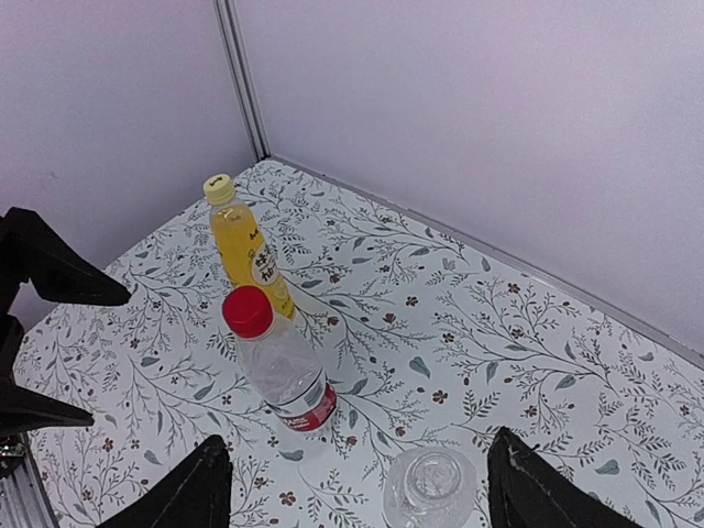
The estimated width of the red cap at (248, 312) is 30 millimetres.
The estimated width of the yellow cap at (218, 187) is 31 millimetres.
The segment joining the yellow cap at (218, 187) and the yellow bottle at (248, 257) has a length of 85 millimetres.
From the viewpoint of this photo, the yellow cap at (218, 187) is 346 millimetres away.
